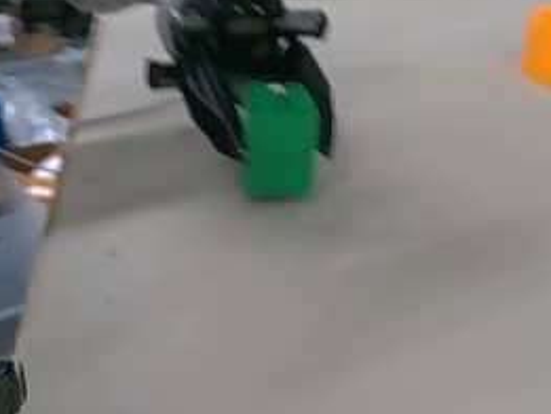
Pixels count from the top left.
Question: Work out how far the green cube at (279, 138) is from the camera's viewpoint. No need to be exact.
Answer: 0.36 m

Question: I want to know how far the spot at (195, 43) is from the green cube at (279, 138). No need to be exact.
Answer: 0.08 m

Question: Any idea how far the spot at (224, 191) is from the spot at (262, 123)? No need to be exact.
Answer: 0.06 m

Question: how far apart the spot at (108, 265) and the spot at (366, 201)
No need to be exact.
Answer: 0.13 m

Question: The spot at (224, 191) — depth? No need to be exact.
Answer: 0.40 m

